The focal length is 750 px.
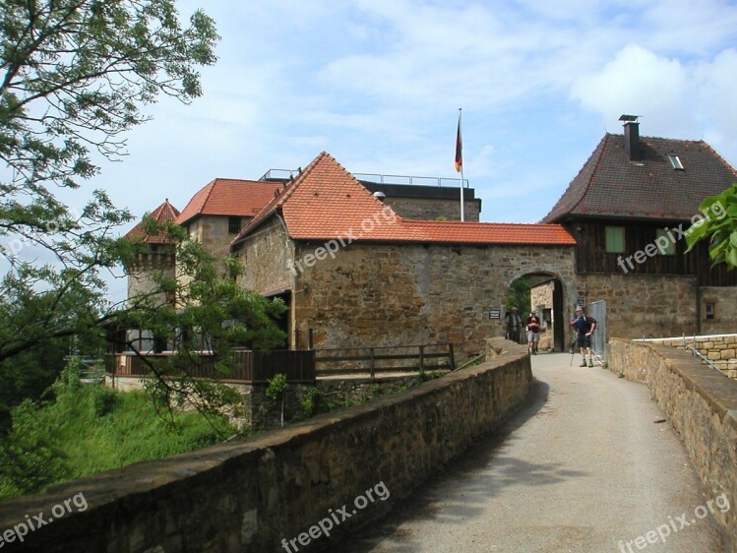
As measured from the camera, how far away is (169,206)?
1789 inches

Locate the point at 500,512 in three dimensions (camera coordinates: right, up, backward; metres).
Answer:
(1.15, -2.06, -6.53)

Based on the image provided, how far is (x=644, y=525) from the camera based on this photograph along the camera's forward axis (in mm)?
6025

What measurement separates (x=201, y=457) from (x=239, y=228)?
36818mm

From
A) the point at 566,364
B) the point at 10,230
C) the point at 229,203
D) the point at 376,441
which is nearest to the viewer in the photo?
the point at 376,441

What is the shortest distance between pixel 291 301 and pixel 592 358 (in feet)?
31.4

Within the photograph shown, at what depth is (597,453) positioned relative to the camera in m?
9.03

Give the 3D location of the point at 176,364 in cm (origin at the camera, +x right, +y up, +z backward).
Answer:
(-277, -127, -1076)

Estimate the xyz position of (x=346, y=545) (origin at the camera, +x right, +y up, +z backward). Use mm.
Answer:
(-165, -2046, -5687)

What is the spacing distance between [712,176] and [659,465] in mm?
26302

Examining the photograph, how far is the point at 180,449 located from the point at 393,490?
17.7 metres

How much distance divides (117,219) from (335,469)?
5.96 m

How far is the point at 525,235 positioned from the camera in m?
27.1

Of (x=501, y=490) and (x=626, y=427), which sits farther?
(x=626, y=427)

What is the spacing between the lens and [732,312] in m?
29.0

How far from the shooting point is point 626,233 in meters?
28.3

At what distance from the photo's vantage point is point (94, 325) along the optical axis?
30.7 feet

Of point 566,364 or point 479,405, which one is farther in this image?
point 566,364

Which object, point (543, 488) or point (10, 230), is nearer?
point (543, 488)

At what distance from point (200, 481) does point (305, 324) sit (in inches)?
796

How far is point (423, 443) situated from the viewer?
7.92 m

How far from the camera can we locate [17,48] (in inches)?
373

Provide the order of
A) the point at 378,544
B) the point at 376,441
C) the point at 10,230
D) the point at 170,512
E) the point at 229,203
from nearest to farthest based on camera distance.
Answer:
1. the point at 170,512
2. the point at 378,544
3. the point at 376,441
4. the point at 10,230
5. the point at 229,203
